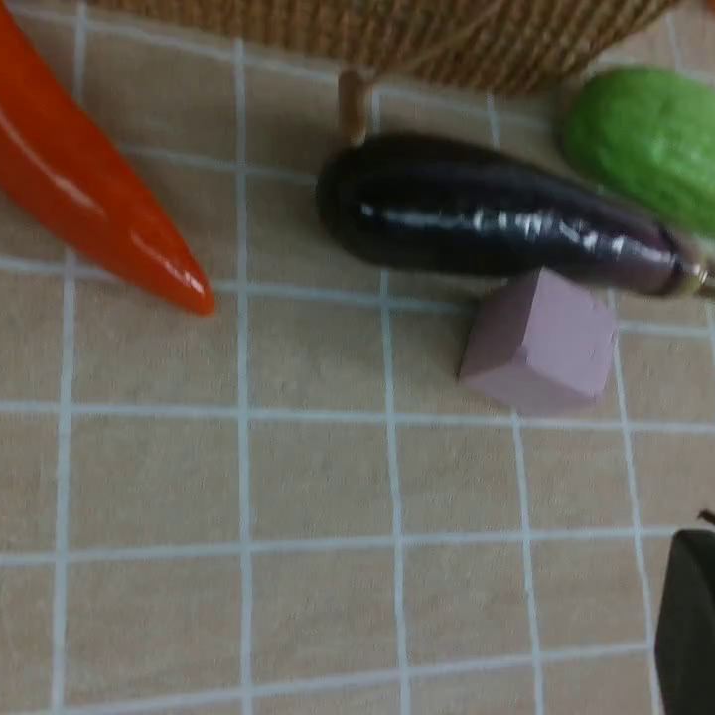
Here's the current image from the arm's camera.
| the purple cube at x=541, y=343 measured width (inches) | 1.9 |
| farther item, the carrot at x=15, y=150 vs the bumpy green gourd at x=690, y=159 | bumpy green gourd |
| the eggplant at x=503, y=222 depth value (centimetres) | 27.1 |
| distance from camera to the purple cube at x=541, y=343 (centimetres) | 27.3 |
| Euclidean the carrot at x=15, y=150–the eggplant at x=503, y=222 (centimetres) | 13.7 |
